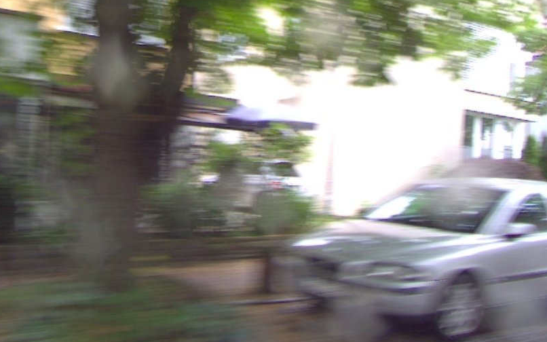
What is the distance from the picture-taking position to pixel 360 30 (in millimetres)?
9635

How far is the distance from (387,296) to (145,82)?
9.05 ft

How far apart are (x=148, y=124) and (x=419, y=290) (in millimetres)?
2745

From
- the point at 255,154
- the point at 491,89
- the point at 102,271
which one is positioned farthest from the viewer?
the point at 491,89

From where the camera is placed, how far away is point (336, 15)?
9.52 m

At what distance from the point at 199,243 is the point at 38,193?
282 centimetres

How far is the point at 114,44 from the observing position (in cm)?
538

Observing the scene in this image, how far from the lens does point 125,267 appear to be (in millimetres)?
5327

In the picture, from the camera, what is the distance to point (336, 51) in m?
9.85

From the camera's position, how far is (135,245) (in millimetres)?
5453

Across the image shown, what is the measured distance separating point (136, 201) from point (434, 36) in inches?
241

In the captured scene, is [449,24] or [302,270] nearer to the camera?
[302,270]

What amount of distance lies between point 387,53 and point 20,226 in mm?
5692

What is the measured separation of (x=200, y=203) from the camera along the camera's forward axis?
391 inches

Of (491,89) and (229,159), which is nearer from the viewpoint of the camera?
(229,159)

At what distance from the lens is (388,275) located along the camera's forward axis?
20.4 feet

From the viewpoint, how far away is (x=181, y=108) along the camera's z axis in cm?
566

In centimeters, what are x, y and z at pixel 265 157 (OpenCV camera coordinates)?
(-17, -22, 1117)

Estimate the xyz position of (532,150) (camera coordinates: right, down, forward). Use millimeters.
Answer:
(6453, -523, 18846)

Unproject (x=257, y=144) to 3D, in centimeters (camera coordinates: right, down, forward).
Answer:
(-30, -45, 1158)

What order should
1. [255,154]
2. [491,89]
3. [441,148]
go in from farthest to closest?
1. [491,89]
2. [441,148]
3. [255,154]

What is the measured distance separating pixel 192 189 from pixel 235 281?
209 cm

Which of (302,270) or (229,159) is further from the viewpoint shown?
(229,159)
